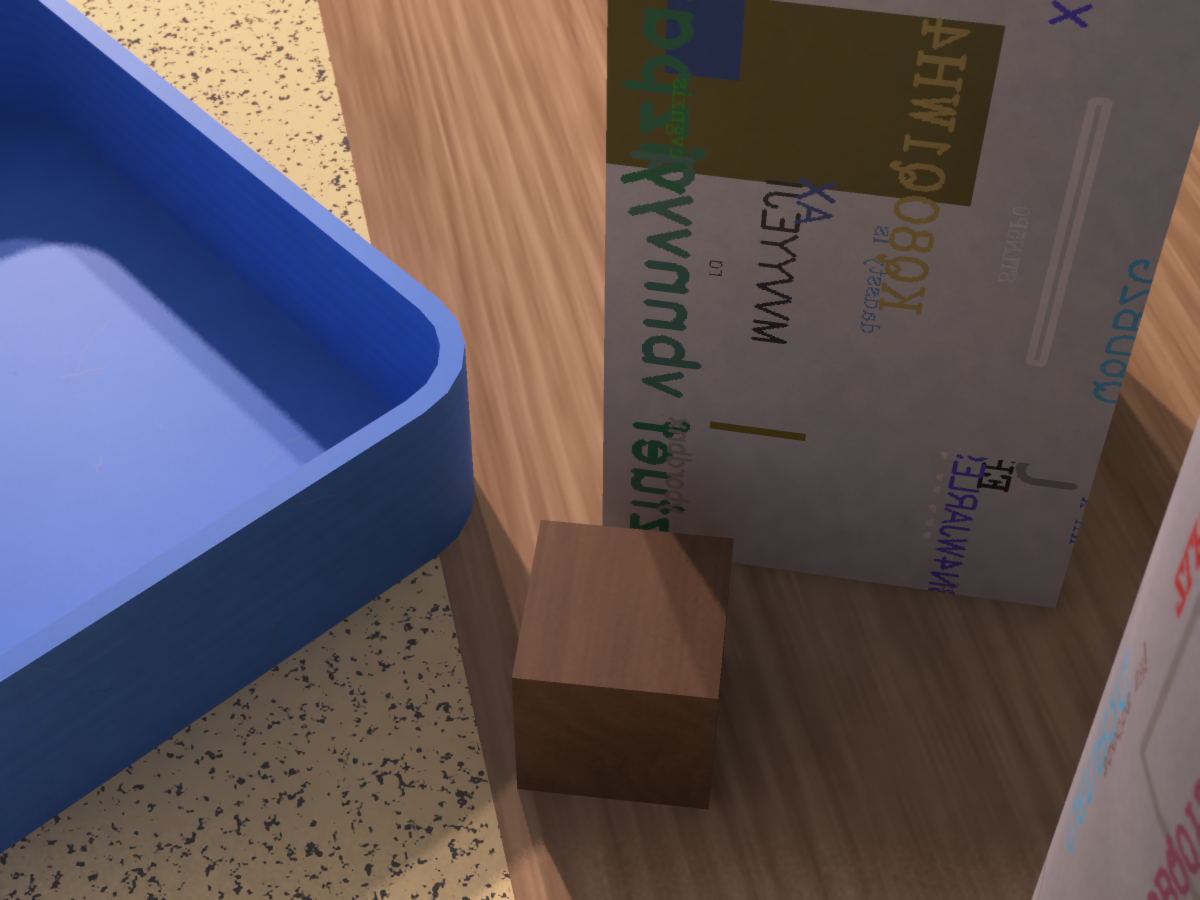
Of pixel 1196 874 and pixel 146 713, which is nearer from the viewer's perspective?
pixel 1196 874

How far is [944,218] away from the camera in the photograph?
25.5 centimetres

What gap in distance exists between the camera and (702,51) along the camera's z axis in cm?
24.2

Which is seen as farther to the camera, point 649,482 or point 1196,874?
point 649,482

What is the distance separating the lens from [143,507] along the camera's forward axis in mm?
320

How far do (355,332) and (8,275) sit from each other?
74 mm

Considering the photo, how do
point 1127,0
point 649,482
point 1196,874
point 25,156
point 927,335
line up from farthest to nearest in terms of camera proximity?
point 25,156
point 649,482
point 927,335
point 1127,0
point 1196,874

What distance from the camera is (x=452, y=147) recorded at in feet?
1.272

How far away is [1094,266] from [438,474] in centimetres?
10.7

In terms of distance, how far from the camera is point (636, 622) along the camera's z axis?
273 millimetres

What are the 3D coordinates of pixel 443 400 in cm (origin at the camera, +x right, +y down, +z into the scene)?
(-2.4, -0.8, 29.5)

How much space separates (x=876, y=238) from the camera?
25.9 cm

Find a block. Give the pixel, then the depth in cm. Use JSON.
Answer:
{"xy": [621, 663], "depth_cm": 26.8}

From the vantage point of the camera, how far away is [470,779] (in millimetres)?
289

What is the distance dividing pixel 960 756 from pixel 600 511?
7.3 cm

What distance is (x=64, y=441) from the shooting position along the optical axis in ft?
1.082

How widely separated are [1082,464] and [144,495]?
0.498 ft

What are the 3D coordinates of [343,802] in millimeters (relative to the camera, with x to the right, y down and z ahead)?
(-38, 52, 286)
